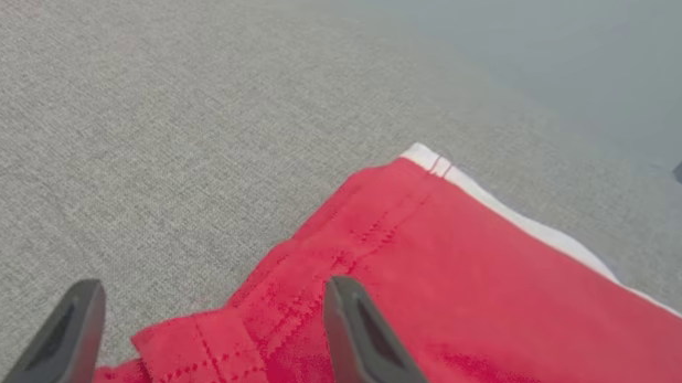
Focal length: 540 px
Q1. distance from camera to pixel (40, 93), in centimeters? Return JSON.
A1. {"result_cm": 20.2}

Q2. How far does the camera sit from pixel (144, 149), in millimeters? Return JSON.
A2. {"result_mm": 198}

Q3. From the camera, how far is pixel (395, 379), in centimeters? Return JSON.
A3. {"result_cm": 8.1}

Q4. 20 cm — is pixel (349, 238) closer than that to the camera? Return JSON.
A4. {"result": true}

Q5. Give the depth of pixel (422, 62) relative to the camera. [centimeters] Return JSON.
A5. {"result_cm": 33.3}

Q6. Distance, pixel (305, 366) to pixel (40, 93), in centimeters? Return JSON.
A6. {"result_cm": 15.9}

